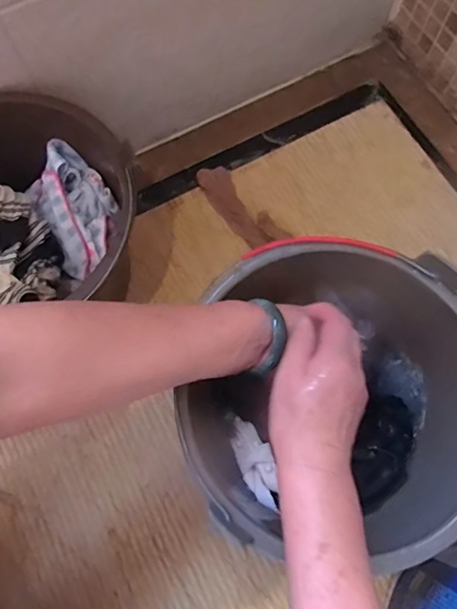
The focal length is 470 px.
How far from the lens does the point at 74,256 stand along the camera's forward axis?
19.11 inches

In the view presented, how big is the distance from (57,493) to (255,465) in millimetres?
240

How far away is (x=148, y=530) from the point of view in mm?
502

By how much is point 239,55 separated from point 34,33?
0.26m

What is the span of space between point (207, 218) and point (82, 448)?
12.49 inches

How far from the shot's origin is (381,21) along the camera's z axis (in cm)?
65.4

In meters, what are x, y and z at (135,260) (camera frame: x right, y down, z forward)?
(-0.122, -0.057, 0.610)

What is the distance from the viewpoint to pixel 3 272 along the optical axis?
425 mm

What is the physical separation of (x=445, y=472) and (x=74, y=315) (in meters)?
0.34

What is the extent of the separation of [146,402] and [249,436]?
157mm

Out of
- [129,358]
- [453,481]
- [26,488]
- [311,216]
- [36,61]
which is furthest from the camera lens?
[311,216]

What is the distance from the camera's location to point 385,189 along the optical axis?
614 millimetres

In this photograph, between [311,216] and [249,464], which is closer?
[249,464]

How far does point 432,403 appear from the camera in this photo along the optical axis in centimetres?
50.2

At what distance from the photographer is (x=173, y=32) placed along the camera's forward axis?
1.685ft

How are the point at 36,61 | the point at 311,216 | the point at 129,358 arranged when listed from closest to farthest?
1. the point at 129,358
2. the point at 36,61
3. the point at 311,216

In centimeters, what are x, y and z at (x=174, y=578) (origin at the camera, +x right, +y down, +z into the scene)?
(-5.6, 28.7, 48.7)

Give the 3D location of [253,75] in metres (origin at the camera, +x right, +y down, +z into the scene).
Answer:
(0.035, -0.315, 0.639)

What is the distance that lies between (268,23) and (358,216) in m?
0.26

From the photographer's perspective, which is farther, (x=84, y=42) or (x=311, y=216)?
(x=311, y=216)

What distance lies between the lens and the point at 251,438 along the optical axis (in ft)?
1.42

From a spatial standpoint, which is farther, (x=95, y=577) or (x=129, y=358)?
(x=95, y=577)

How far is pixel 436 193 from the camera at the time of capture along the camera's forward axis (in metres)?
0.61
